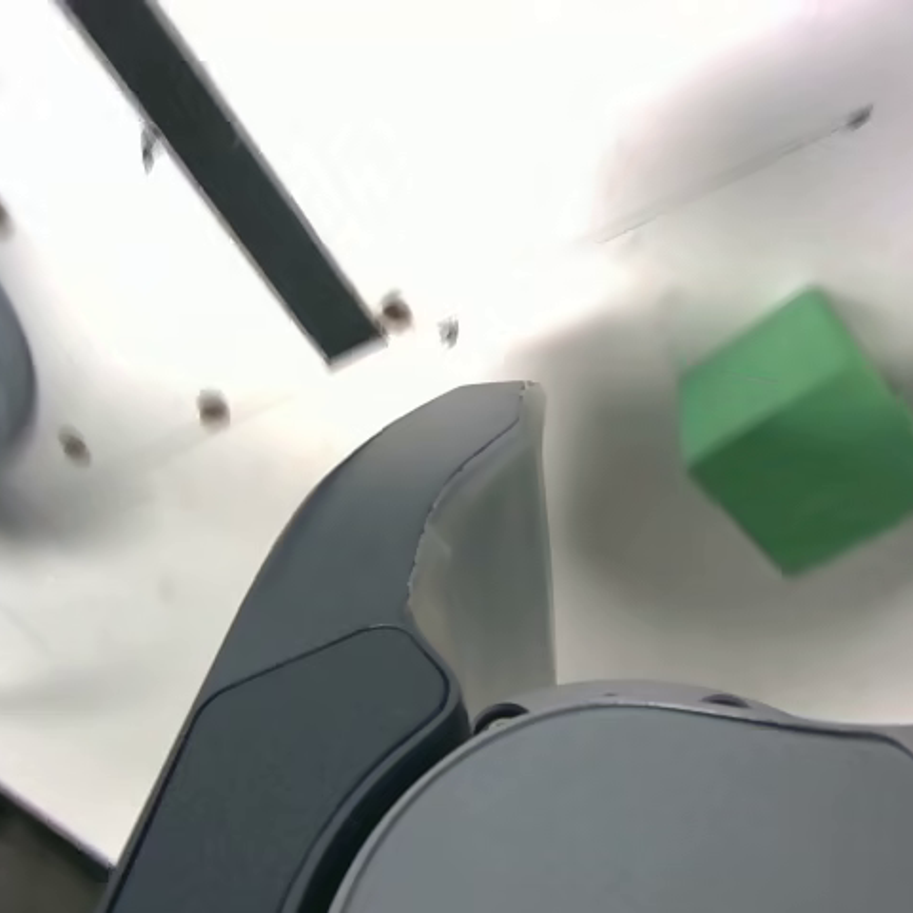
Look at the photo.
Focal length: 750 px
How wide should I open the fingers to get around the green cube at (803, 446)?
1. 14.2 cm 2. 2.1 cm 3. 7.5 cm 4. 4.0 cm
4. 4.0 cm
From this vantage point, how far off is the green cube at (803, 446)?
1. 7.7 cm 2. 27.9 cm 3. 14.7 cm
3. 14.7 cm
